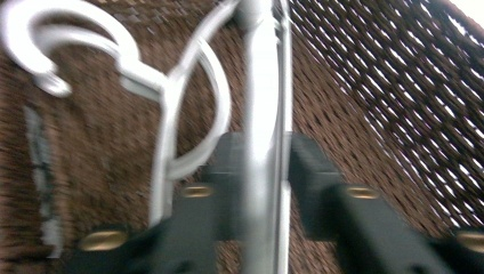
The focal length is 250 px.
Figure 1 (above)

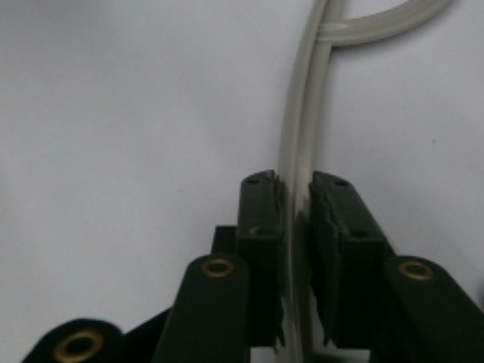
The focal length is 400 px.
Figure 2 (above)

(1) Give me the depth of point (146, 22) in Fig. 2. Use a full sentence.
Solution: By my estimate, point (146, 22) in Fig. 2 is 147 mm from the camera.
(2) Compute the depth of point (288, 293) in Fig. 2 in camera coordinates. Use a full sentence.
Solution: The distance from the camera to point (288, 293) in Fig. 2 is 89 mm.
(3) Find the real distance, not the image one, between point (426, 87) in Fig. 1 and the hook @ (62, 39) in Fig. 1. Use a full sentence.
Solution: The Euclidean distance from point (426, 87) in Fig. 1 to the hook @ (62, 39) in Fig. 1 measures 265 mm.
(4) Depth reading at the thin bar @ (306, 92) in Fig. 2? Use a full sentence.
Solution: The depth of the thin bar @ (306, 92) in Fig. 2 is 130 mm.
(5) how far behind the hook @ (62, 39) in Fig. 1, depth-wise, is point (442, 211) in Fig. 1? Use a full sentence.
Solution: The distance from the camera to point (442, 211) in Fig. 1 minus the distance to the hook @ (62, 39) in Fig. 1 comes out to 62 mm.
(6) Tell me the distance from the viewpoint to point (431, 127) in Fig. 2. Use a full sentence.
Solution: Along the camera's viewing axis, point (431, 127) in Fig. 2 is 127 mm out.
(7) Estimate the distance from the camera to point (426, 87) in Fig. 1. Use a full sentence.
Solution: In camera coordinates, point (426, 87) in Fig. 1 has a depth of 196 mm.
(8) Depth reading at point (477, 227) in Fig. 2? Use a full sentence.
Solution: Seen from the camera, point (477, 227) in Fig. 2 lies at a depth of 115 mm.
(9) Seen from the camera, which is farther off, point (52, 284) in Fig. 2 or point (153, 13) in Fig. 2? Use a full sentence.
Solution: As for point (52, 284) in Fig. 2 and point (153, 13) in Fig. 2, the farther away is point (153, 13) in Fig. 2.
